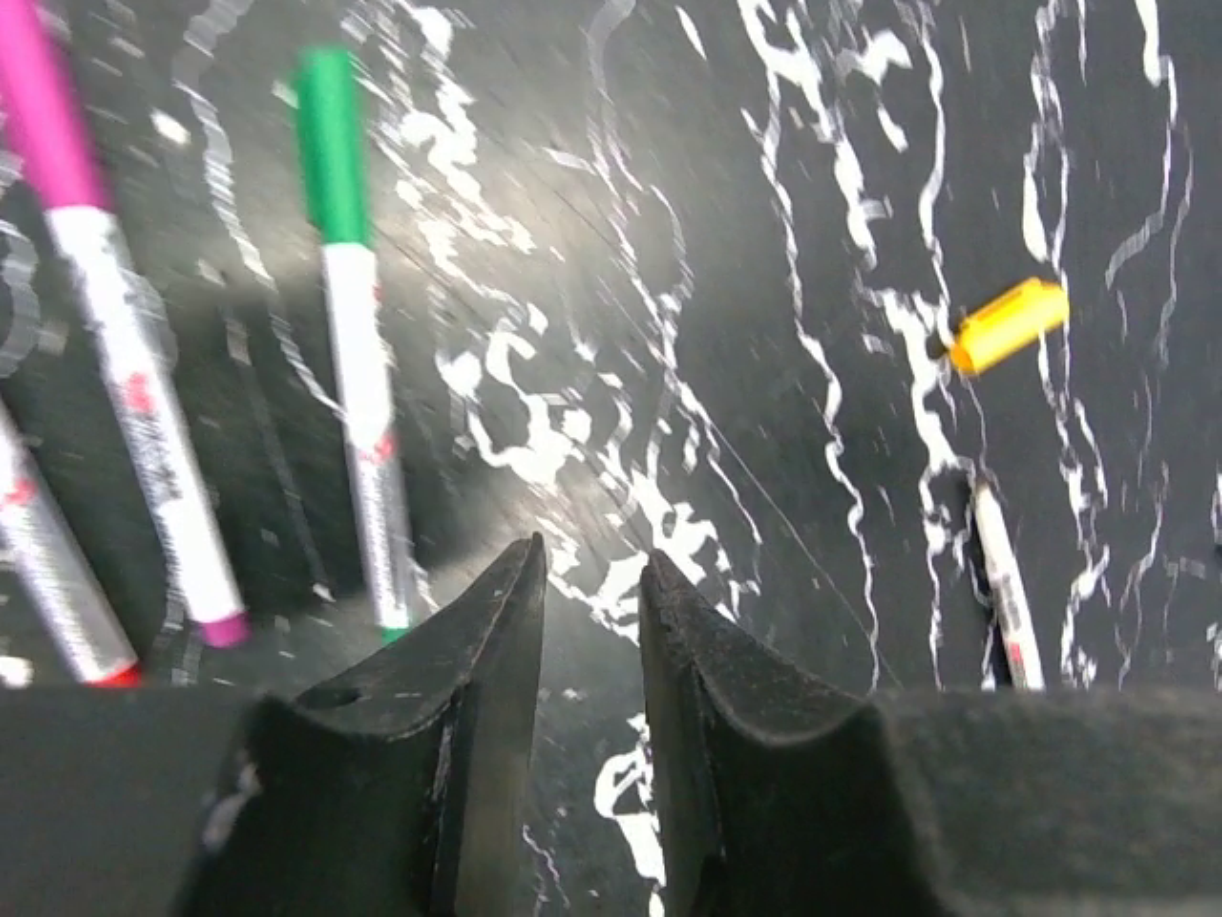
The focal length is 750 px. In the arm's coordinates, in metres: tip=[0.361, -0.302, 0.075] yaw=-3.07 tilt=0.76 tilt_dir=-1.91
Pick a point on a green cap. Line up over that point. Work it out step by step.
Green cap: at (329, 132)
Where the gripper would land: (514, 496)
Gap right in the picture ~ -0.043 m
Gap up in the picture ~ 0.087 m
Picture right, in the arm's axes = (cos(yaw), sin(yaw)) = (cos(-3.07), sin(-3.07)) = (-0.997, -0.072)
Picture up, in the arm's axes = (-sin(yaw), cos(yaw)) = (0.072, -0.997)
Move = gap right * picture right + gap up * picture up = -0.043 * (-0.997, -0.072) + 0.087 * (0.072, -0.997) = (0.049, -0.084) m
New position = tip + move = (0.361, -0.302) + (0.049, -0.084) = (0.410, -0.386) m
Length of the move = sqrt(0.049**2 + (-0.084)**2) = 0.097 m
Already lined up (within 0.02 m)? 0.097 >= 0.02, so no
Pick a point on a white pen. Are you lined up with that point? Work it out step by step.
White pen: at (1012, 610)
Where the gripper would land: (514, 496)
Gap right in the picture ~ 0.178 m
Gap up in the picture ~ -0.053 m
Picture right, in the arm's axes = (cos(yaw), sin(yaw)) = (cos(-3.07), sin(-3.07)) = (-0.997, -0.072)
Picture up, in the arm's axes = (-sin(yaw), cos(yaw)) = (0.072, -0.997)
Move = gap right * picture right + gap up * picture up = 0.178 * (-0.997, -0.072) + (-0.053) * (0.072, -0.997) = (-0.181, 0.040) m
New position = tip + move = (0.361, -0.302) + (-0.181, 0.040) = (0.180, -0.262) m
Length of the move = sqrt((-0.181)**2 + 0.040**2) = 0.185 m
Lined up (within 0.02 m)? 0.185 >= 0.02, so no
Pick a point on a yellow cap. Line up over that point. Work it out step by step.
Yellow cap: at (1033, 306)
Where the gripper would land: (514, 496)
Gap right in the picture ~ 0.170 m
Gap up in the picture ~ 0.053 m
Picture right, in the arm's axes = (cos(yaw), sin(yaw)) = (cos(-3.07), sin(-3.07)) = (-0.997, -0.072)
Picture up, in the arm's axes = (-sin(yaw), cos(yaw)) = (0.072, -0.997)
Move = gap right * picture right + gap up * picture up = 0.170 * (-0.997, -0.072) + 0.053 * (0.072, -0.997) = (-0.166, -0.065) m
New position = tip + move = (0.361, -0.302) + (-0.166, -0.065) = (0.195, -0.367) m
Length of the move = sqrt((-0.166)**2 + (-0.065)**2) = 0.178 m
Already lined up (within 0.02 m)? 0.178 >= 0.02, so no
